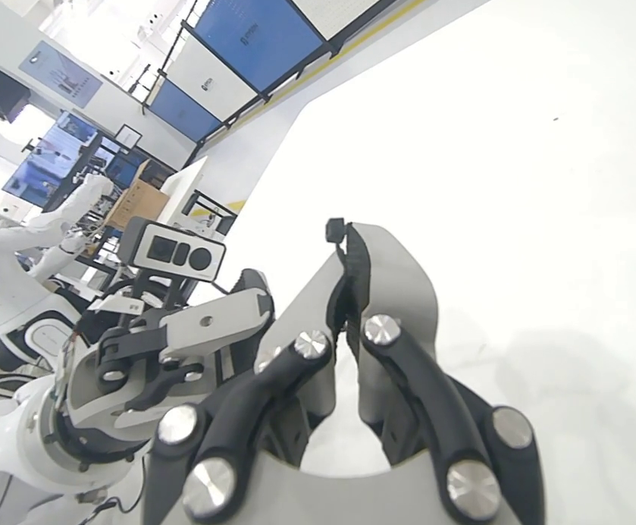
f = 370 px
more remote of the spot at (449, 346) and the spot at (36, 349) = The spot at (36, 349).
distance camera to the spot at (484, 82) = 0.32 m.
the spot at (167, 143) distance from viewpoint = 4.81 m.
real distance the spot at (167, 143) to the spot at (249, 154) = 2.06 m.
